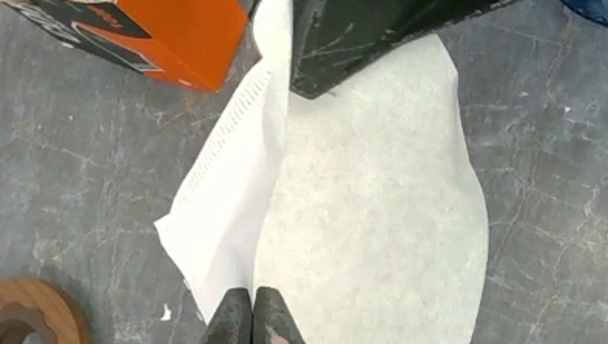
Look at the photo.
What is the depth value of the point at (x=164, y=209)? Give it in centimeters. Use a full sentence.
The point at (x=164, y=209) appears at a camera distance of 42.3 cm.
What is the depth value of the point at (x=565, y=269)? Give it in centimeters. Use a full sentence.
The point at (x=565, y=269) appears at a camera distance of 35.5 cm.
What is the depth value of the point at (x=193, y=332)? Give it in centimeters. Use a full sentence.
The point at (x=193, y=332) appears at a camera distance of 40.0 cm.
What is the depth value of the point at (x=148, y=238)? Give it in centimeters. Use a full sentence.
The point at (x=148, y=238) appears at a camera distance of 42.2 cm.
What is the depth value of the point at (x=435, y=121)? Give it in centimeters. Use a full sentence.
The point at (x=435, y=121) appears at a camera distance of 17.7 cm.
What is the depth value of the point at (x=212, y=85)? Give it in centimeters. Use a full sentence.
The point at (x=212, y=85) appears at a camera distance of 42.1 cm.
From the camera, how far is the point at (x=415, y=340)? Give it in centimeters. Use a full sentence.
The depth at the point at (x=415, y=340) is 16.5 cm.
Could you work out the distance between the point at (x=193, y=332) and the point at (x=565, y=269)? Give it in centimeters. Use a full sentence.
Taking depth into account, the point at (x=193, y=332) and the point at (x=565, y=269) are 21.4 cm apart.
